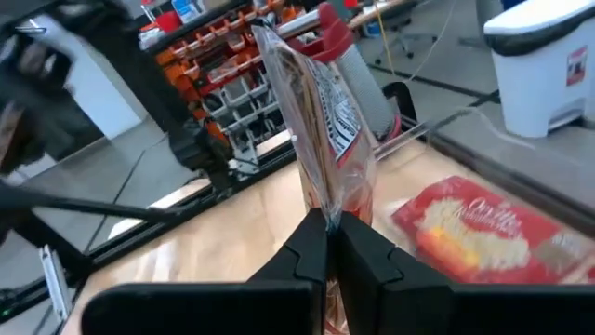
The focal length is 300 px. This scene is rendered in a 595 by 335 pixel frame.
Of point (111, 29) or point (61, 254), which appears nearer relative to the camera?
point (111, 29)

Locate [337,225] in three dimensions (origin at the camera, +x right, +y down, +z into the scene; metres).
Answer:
(0.011, 0.017, 0.091)

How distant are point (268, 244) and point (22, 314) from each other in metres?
0.60

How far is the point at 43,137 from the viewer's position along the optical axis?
277mm

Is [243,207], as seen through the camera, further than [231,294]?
Yes

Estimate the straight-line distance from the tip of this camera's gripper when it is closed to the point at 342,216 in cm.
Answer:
1.4

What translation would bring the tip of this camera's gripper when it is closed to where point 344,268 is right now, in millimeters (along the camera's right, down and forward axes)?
(2, 9, -25)

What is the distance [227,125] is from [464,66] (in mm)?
1989

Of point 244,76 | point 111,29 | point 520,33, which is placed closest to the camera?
point 111,29

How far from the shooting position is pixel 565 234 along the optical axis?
25.7 cm

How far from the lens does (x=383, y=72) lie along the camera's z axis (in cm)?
310.6

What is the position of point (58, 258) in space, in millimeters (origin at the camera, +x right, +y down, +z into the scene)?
(-492, 180, 607)

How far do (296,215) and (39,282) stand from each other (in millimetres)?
634

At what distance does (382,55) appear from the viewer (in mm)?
3441

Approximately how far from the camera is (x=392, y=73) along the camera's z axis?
294.0cm

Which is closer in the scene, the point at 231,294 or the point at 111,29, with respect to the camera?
the point at 231,294

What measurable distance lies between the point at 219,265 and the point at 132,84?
0.35 metres

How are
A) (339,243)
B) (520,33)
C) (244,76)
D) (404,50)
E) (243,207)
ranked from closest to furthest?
(339,243)
(243,207)
(520,33)
(244,76)
(404,50)

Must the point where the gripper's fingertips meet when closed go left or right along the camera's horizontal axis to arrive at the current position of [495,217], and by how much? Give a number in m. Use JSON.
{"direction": "right", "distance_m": 0.178}

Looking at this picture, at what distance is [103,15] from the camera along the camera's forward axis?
1.528ft

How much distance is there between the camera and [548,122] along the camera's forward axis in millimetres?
1488

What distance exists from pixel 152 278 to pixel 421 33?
3.64m

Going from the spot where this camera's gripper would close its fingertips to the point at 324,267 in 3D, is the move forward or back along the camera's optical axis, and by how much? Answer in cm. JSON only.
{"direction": "back", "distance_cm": 4.3}

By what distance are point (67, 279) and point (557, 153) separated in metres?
1.93

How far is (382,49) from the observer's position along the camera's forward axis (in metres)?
3.57

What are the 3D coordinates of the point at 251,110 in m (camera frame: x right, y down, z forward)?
(-0.355, -0.442, 2.240)

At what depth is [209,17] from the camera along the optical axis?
1.93m
